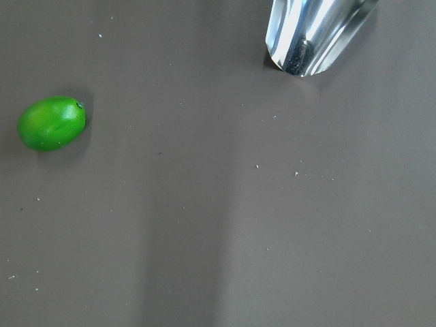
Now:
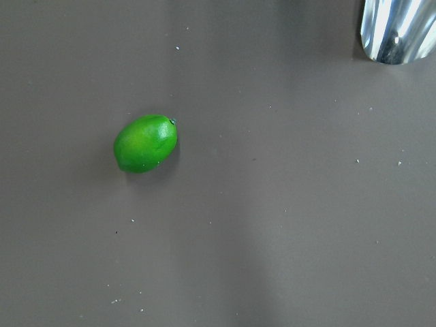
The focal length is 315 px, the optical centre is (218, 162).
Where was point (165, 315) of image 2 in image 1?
[58, 297]
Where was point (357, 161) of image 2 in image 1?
[256, 166]
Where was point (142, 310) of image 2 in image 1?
[36, 289]
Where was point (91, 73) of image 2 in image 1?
[17, 50]
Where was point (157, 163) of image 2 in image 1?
[58, 143]
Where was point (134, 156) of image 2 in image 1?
[33, 133]
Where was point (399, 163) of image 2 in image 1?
[296, 173]
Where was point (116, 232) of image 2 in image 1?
[21, 209]
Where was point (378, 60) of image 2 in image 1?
[285, 70]
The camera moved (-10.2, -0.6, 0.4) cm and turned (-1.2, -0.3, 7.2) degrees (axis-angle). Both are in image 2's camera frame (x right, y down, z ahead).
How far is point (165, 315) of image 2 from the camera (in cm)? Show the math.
In image 1: (58, 297)
Lens distortion: small
Corrected for the turn = (58, 297) rotated by (1.2, 0.3, -7.2) degrees = (79, 308)
Shift in x = 79 - 165 = -86 px
Pixels from centre = 79 - 218 = -139 px
Depth = (focal length * move right - pixels from centre * move ahead) / shift = (315 * (-10.2) - (-139) * 0.4) / (-86) = (-3213 - (-55.6)) / (-86) = -3157.4 / (-86) = 36.7 cm
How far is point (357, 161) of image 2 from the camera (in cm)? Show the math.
In image 1: (256, 166)
Lens distortion: small
Corrected for the turn = (256, 166) rotated by (1.2, 0.3, -7.2) degrees = (257, 155)
Shift in x = 257 - 357 = -100 px
Pixels from centre = 257 - 218 = 39 px
Depth = (focal length * move right - pixels from centre * move ahead) / shift = (315 * (-10.2) - 39 * 0.4) / (-100) = (-3213 - 15.6) / (-100) = -3228.6 / (-100) = 32.3 cm
